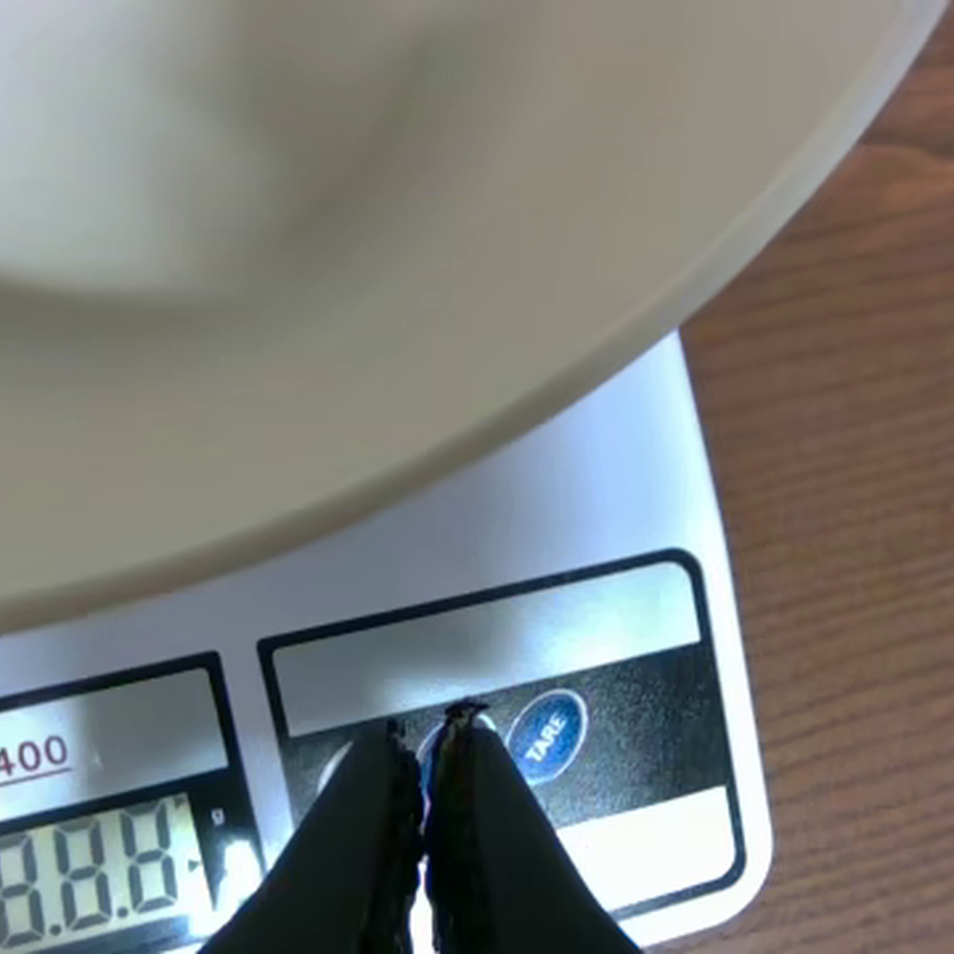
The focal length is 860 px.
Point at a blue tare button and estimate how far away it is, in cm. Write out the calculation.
Location: (544, 727)
Edges: (525, 709), (574, 758)
Apparent size = √((574 − 525)² + (758 − 709)²) = 69 px
Physical size ≈ 1.1 cm
Distance from the camera = focal length × physical size / apparent size = 860 × 1.1 / 69 = 13.7 cm
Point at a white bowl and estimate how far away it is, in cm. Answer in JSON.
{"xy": [109, 239], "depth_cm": 11.4}
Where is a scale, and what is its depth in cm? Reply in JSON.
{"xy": [642, 465], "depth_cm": 13.4}
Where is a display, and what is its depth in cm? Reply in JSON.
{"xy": [33, 870], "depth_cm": 12.1}
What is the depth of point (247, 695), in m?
0.125
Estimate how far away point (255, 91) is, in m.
0.118
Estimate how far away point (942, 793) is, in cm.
15.8
